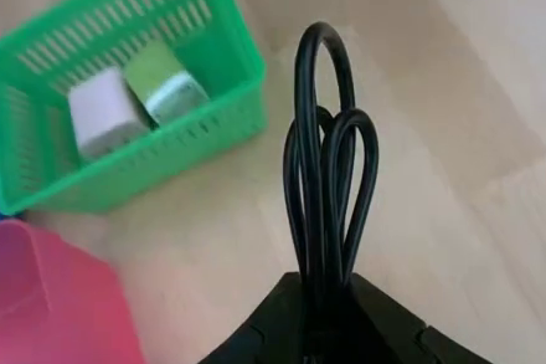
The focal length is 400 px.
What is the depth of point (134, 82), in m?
0.231
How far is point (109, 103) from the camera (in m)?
0.235
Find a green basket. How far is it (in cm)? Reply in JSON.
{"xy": [83, 39], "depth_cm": 24.6}
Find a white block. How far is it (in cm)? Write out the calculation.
Location: (104, 113)
Endpoints: (73, 127), (133, 97)
Apparent span = sqrt((133 - 73)^2 + (127 - 97)^2) = 67 px
Physical span ≈ 4.0 cm
Depth = focal length * physical span / apparent span = 400 * 4.0 / 67 = 23.9 cm
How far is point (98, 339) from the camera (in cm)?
19.2
